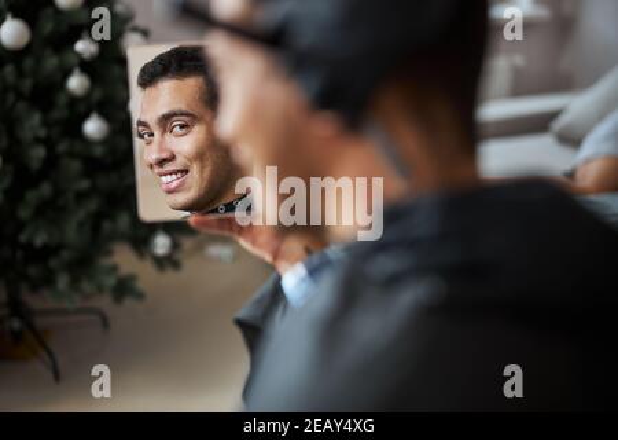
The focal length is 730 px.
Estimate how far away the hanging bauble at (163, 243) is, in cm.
177.1
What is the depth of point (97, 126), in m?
1.60
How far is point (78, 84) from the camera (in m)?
1.56
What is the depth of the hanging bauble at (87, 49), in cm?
158.4
